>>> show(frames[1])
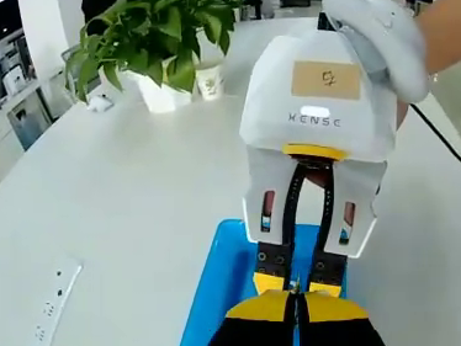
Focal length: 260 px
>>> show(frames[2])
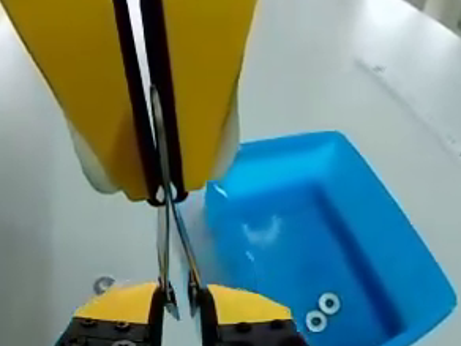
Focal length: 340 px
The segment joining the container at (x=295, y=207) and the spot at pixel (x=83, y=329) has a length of 8.4 in.
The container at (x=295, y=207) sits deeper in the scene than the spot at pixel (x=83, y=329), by 7.6 in.
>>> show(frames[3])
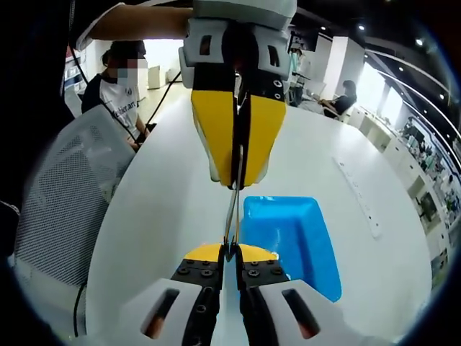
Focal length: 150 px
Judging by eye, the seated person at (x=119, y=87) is 20.9 in from the camera.
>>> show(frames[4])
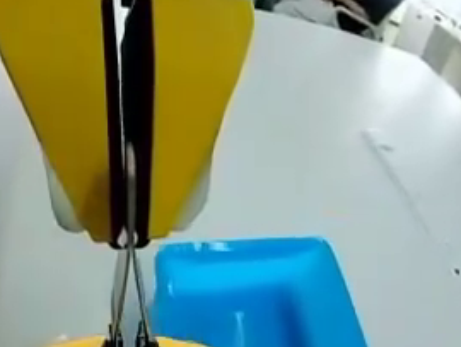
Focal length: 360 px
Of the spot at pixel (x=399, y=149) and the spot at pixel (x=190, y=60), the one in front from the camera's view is the spot at pixel (x=190, y=60).
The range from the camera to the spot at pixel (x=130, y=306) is 8.7 in.
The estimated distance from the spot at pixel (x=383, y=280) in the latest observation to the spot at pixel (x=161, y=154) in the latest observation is 12.2 in.
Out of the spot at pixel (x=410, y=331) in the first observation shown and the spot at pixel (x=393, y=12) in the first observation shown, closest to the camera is the spot at pixel (x=393, y=12) in the first observation shown.
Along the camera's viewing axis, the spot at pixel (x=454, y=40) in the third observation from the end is 29.1 in out.
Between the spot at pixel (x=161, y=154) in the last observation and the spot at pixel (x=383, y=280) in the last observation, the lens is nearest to the spot at pixel (x=161, y=154) in the last observation.
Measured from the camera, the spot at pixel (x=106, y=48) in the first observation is 17.3 in away.
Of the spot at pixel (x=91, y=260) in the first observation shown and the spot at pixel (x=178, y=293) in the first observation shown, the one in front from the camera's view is the spot at pixel (x=178, y=293) in the first observation shown.
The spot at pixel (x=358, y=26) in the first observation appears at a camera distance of 3.2 in.
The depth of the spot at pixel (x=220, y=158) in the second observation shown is 2.4 in.
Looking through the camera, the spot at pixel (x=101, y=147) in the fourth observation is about 2.3 in away.
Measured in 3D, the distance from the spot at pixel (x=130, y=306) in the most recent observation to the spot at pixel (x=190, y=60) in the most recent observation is 7.9 in.
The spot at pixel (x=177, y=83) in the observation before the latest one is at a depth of 147.5 in.
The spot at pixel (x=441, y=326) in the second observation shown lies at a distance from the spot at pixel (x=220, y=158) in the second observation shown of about 10.1 in.
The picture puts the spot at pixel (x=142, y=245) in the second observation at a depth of 8.9 in.
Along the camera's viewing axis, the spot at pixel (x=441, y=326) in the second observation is 8.0 in out.
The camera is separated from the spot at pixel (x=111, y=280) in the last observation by 9.0 in.
